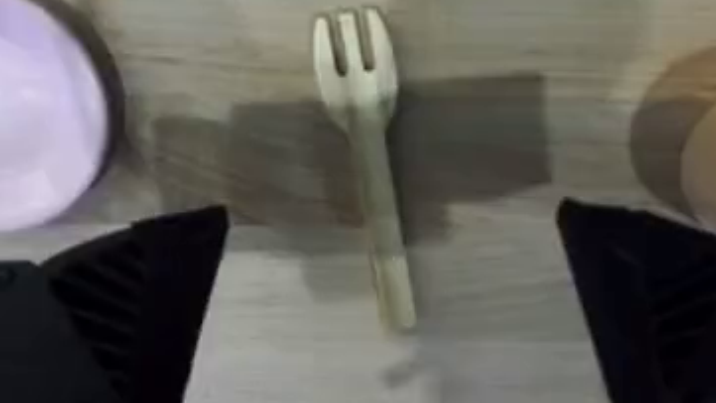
The fork at (367, 155) appears at a camera distance of 239 mm.
Looking through the camera, pixel (375, 126) is about 236 mm away.
Of pixel (520, 24) and pixel (560, 358), the more distant from the viewpoint is pixel (560, 358).
Pixel (490, 233) has a depth from the camera of 252 mm.
Looking through the camera, pixel (185, 118) is about 237 mm away.
